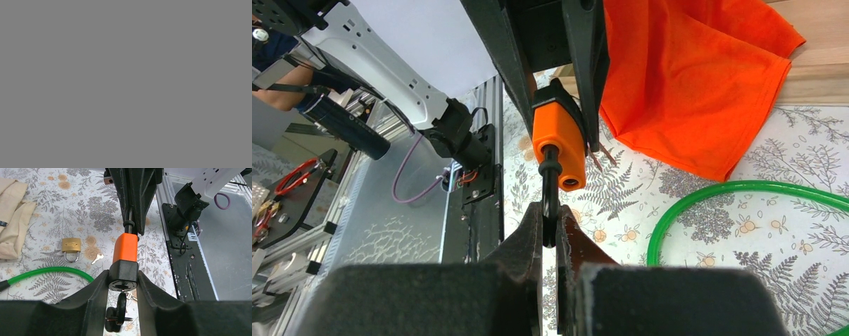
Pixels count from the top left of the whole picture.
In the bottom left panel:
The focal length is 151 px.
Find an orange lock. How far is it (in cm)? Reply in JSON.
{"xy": [125, 247], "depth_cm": 12.4}
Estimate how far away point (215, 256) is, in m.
0.52
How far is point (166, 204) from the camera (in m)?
0.58
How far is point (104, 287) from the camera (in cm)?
11.0
